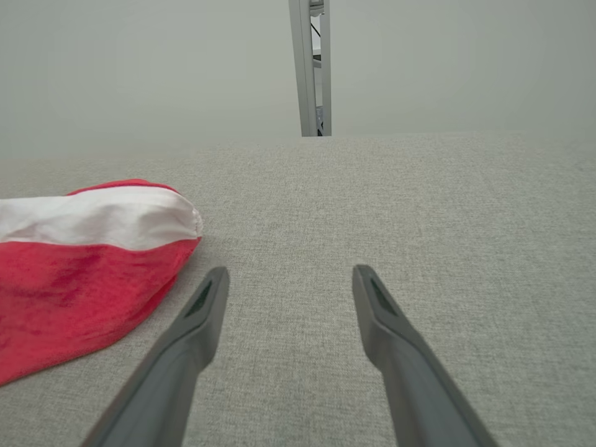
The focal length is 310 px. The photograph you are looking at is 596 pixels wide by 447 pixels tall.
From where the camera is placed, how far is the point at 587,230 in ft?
0.683

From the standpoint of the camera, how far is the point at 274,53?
60.3 centimetres

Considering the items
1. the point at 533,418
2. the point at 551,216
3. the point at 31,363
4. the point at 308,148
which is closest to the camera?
the point at 533,418

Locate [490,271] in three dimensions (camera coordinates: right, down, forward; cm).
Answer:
(11.5, 2.9, 18.4)

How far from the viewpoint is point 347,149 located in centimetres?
34.8

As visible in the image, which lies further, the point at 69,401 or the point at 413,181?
the point at 413,181

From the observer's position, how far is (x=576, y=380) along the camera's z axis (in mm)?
131

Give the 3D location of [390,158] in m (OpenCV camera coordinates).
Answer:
(0.093, -0.066, 0.320)

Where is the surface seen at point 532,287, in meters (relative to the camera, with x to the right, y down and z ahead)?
(0.133, 0.036, 0.173)

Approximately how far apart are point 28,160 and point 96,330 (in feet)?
1.469

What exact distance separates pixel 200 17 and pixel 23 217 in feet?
1.866

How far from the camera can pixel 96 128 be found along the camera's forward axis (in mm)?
716

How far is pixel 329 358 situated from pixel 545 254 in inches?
6.06

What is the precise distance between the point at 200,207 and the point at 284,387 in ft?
0.567

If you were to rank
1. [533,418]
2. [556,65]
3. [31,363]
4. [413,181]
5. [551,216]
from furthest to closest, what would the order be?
[556,65]
[413,181]
[551,216]
[31,363]
[533,418]

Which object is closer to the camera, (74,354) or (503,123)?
(74,354)

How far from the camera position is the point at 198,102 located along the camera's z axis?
26.13 inches

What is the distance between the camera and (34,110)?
70.2 centimetres

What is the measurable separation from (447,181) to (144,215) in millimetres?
239

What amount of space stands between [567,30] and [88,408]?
780mm

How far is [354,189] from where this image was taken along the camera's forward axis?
0.268 metres

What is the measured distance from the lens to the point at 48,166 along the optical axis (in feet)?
1.318

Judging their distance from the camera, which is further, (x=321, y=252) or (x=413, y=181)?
(x=413, y=181)
